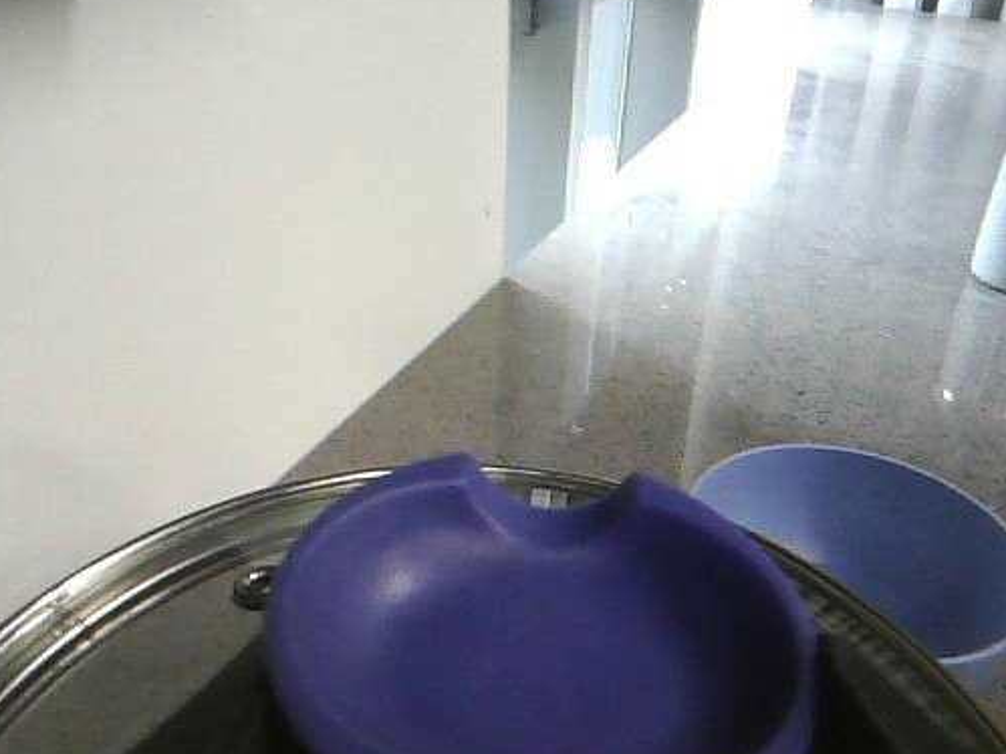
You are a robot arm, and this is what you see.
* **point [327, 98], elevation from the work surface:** 8 inches
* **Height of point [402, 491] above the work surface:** 10 inches
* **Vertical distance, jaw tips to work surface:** 9 inches
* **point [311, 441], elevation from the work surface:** 0 inches
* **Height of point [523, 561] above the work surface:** 10 inches
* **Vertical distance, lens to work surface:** 13 inches
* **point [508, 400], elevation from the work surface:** 0 inches
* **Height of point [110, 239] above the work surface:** 7 inches
